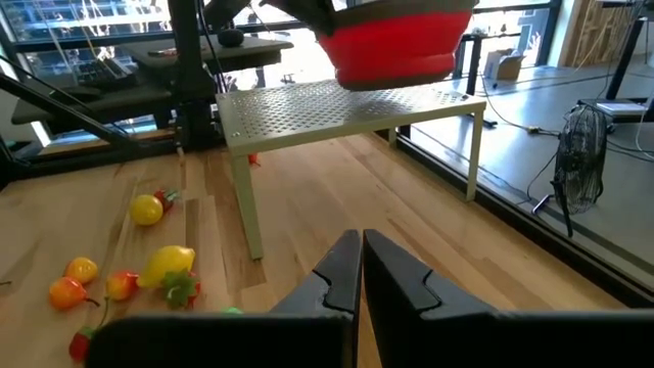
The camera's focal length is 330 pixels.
(1) Guess how far the point at (x=529, y=174) is from the lens. I need it in meters. Roughly is fine.
Solution: 2.2 meters
(2) Between the point at (x=600, y=305) and the point at (x=571, y=227), which is further from where the shot was taken?
Solution: the point at (x=571, y=227)
(3) How far does the point at (x=143, y=27) lie from the point of view of this shot in meters? Roughly is fine.
Solution: 3.1 meters
